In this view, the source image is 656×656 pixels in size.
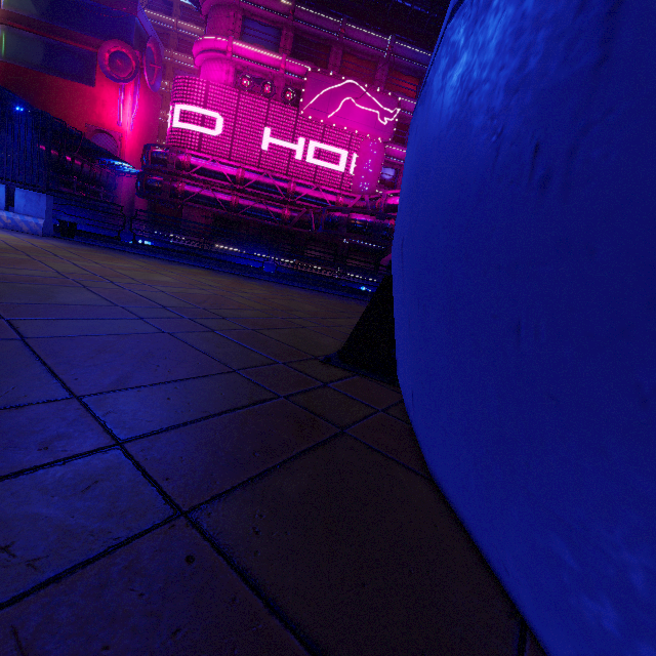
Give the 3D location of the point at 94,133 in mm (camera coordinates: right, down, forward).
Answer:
(-26927, -22429, 37875)

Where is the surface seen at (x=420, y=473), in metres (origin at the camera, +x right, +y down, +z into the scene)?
(0.42, 0.65, 1.48)

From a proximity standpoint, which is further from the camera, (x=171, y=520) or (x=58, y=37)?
(x=58, y=37)

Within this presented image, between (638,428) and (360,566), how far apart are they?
79 cm

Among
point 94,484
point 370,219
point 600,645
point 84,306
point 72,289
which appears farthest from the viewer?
point 370,219

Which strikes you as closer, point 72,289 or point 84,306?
point 84,306

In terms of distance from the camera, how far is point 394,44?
32969 mm

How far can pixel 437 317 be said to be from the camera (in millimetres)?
1126

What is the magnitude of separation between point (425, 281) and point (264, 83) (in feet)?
134

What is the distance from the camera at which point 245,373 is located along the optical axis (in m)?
2.18

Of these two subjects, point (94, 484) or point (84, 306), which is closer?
point (94, 484)

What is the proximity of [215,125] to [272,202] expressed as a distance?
8.96 meters

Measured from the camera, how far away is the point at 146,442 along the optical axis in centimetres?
127

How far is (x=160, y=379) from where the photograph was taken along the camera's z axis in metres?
1.82

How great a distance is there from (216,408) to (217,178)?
36.4 metres

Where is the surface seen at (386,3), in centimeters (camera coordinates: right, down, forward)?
(705, -3879, 3922)

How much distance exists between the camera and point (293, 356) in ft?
9.21

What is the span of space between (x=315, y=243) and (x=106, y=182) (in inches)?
965

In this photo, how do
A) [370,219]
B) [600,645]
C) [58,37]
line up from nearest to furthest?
[600,645] < [370,219] < [58,37]

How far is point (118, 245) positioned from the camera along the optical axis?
11.7 metres

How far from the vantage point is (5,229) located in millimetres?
7777

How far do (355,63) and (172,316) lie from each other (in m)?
41.4

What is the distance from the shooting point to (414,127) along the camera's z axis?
65.8 inches
